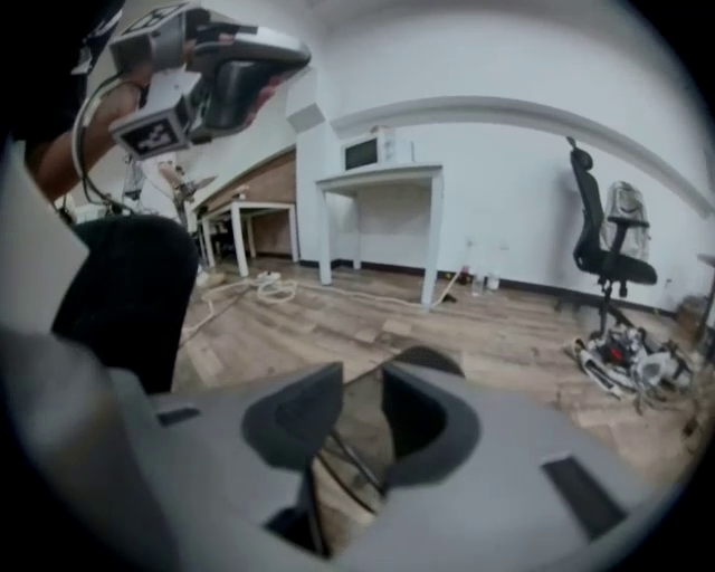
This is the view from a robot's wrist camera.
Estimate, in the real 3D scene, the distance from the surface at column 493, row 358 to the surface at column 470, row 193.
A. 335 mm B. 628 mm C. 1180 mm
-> C
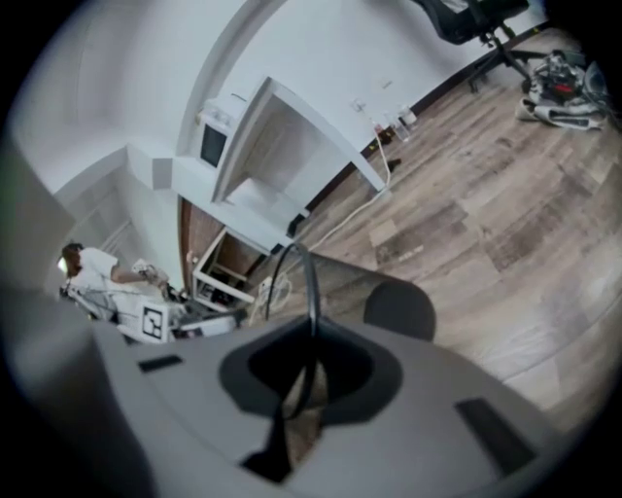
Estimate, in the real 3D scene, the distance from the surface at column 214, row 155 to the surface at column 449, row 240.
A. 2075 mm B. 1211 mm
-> B
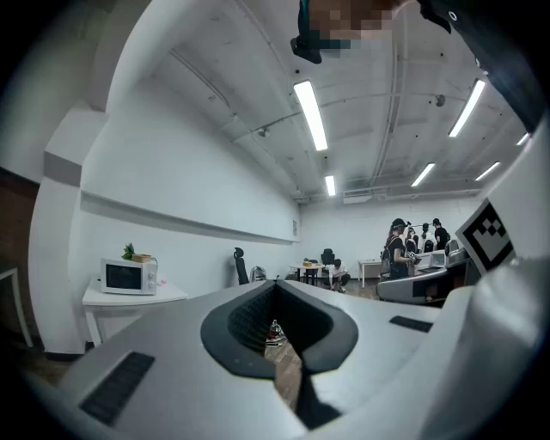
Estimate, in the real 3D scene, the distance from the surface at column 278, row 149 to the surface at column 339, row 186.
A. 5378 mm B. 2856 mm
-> B
